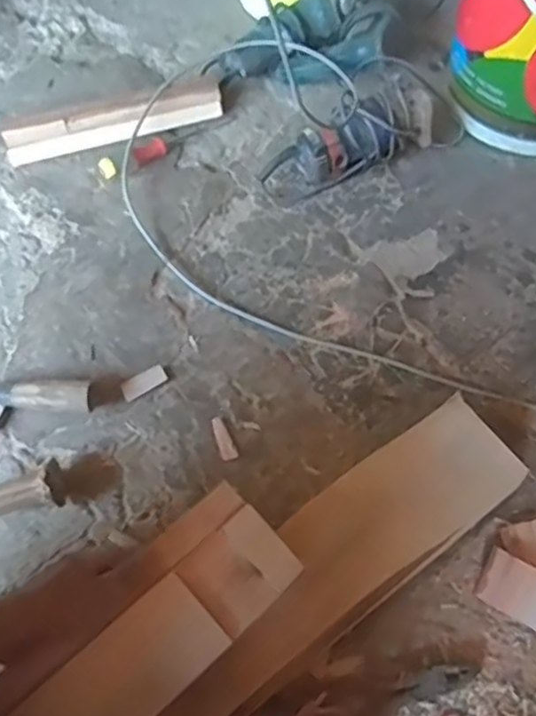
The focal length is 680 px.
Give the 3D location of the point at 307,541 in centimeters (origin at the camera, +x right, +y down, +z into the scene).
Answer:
(4.0, 18.5, 67.1)

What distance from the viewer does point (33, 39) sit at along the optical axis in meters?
1.24

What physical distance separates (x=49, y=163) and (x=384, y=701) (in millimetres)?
864

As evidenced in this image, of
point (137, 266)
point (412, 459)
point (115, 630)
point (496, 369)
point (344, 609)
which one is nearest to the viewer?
point (115, 630)

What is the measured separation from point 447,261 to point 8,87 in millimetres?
776

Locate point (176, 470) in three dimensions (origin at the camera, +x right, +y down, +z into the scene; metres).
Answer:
(-0.105, 0.130, 0.779)

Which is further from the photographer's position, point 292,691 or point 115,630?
point 292,691

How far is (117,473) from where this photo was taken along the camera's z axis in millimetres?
780

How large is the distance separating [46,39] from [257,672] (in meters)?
1.11

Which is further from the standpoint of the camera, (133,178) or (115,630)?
(133,178)

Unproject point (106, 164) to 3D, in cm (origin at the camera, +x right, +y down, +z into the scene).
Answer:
(-23.3, -27.6, 101.4)

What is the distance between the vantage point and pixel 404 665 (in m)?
0.66

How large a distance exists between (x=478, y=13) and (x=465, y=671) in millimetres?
837

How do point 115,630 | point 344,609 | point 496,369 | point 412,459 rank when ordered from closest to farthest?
1. point 115,630
2. point 344,609
3. point 412,459
4. point 496,369

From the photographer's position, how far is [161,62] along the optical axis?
121.0 cm

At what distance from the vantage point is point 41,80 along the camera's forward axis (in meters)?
1.17

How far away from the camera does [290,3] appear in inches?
45.41

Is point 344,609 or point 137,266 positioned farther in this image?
point 137,266

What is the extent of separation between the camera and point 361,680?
0.65 metres

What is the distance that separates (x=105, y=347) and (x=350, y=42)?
62.8cm

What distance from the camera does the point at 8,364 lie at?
0.86 metres

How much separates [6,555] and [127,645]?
24.0 centimetres

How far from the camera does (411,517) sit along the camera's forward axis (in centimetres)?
68.1
